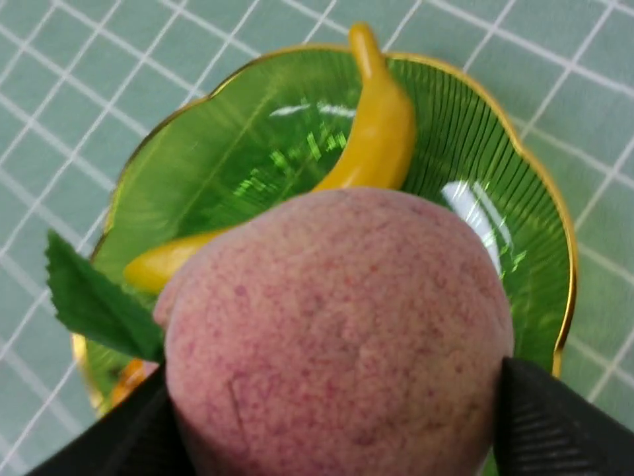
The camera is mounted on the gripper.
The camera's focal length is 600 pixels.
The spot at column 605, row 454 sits 8 centimeters from the camera.
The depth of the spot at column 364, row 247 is 10 centimeters.
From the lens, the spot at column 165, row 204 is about 35 centimeters away.
